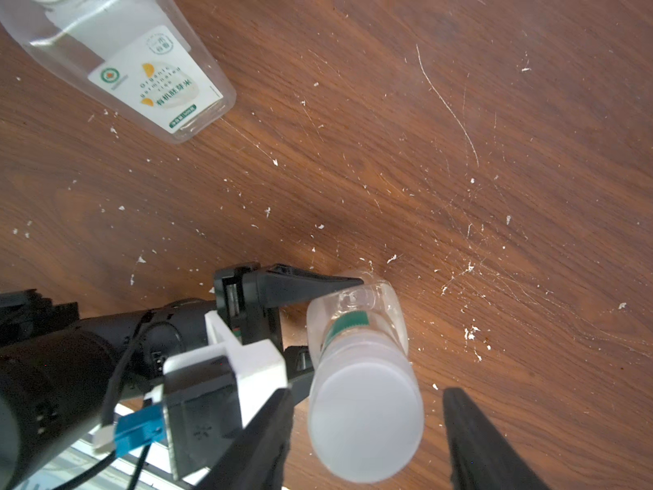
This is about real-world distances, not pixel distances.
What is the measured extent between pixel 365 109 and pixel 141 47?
0.20 metres

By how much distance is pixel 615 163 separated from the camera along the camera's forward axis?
29.4 cm

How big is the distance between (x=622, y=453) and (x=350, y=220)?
1.357 ft

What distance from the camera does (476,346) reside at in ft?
0.96

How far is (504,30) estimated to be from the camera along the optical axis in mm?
304

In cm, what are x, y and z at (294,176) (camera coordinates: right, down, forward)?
(-3.2, -6.9, 30.3)

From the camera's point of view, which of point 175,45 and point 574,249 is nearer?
point 175,45

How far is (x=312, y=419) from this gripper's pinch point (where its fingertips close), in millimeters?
19

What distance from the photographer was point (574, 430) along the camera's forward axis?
0.29 m

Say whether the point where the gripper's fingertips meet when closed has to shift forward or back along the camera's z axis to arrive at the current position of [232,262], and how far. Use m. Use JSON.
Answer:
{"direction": "forward", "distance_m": 0.209}

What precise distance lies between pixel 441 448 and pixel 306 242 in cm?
26.3

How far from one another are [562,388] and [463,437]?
1.105ft

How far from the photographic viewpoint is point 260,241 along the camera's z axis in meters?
0.30

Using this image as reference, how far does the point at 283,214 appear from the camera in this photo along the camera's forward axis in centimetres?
30.2

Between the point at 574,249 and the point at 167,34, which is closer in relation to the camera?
the point at 167,34

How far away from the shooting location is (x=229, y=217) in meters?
0.30

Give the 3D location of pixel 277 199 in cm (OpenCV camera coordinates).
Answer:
(-5.0, -4.6, 30.3)

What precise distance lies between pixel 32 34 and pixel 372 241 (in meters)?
0.27

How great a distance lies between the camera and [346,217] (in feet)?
0.98

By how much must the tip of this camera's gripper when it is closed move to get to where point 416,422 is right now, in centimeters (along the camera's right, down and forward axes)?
(2.2, 1.0, 0.4)

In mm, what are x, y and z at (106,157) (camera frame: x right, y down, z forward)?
(-222, -84, 308)

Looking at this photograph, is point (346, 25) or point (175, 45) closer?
point (175, 45)

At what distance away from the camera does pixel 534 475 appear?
5.5 centimetres

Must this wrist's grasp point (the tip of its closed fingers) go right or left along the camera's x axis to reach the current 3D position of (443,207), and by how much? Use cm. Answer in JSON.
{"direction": "right", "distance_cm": 12.1}

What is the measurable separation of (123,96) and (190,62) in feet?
0.17
